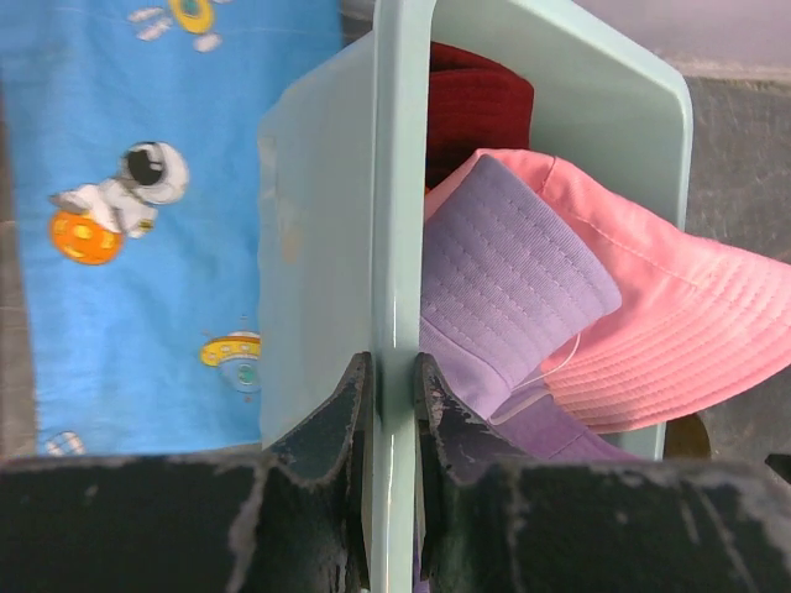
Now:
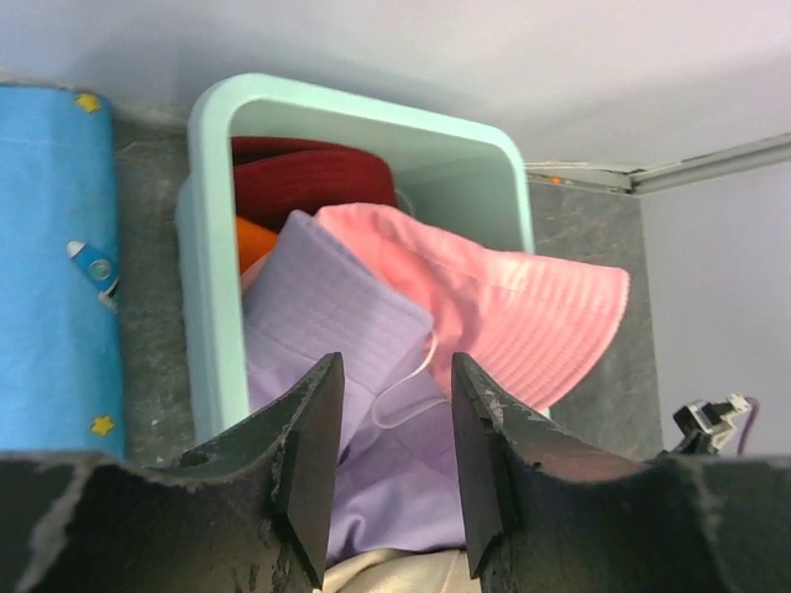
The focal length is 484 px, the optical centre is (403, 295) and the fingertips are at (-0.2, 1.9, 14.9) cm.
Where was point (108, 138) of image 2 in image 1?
[337, 30]
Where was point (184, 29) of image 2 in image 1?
out of view
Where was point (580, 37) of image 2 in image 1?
out of view
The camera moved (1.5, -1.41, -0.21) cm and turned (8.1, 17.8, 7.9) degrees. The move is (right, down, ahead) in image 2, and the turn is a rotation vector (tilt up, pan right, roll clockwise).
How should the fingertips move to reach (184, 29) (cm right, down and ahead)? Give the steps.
Same point in image 1: out of view, so can't triangulate
Depth by eye ~ 23.2 cm
Right of the camera ~ -10.6 cm
Down from the camera ~ -13.0 cm
Offset = (right, down, depth) - fingertips = (-10.6, -13.0, 23.2) - (-0.2, 1.9, 14.9) = (-10.4, -14.9, 8.3) cm
Would the fingertips close on that exact spot? no
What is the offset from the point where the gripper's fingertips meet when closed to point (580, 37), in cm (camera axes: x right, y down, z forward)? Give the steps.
Same point in image 1: out of view, so can't triangulate
Depth by eye ~ 27.0 cm
Right of the camera ~ 10.0 cm
Down from the camera ~ -14.6 cm
Offset = (right, down, depth) - fingertips = (10.0, -14.6, 27.0) - (-0.2, 1.9, 14.9) = (10.2, -16.5, 12.1) cm
Would the fingertips close on that exact spot? no
